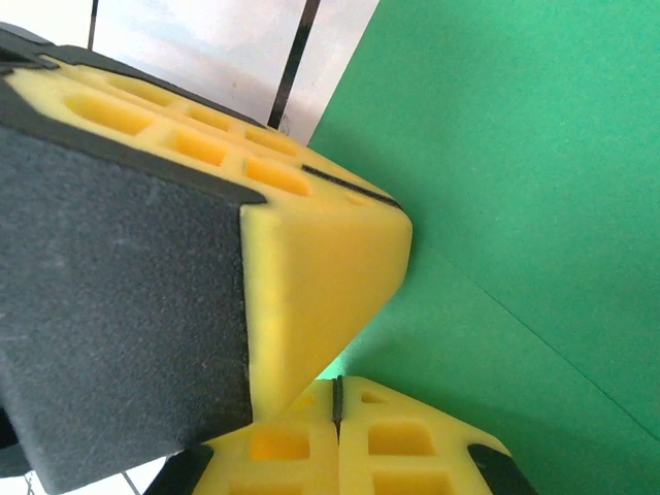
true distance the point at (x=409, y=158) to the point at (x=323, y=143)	22 millimeters
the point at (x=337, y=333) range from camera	66 millimeters
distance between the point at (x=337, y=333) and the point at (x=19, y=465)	55 millimeters
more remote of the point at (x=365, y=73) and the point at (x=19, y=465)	The point at (x=365, y=73)
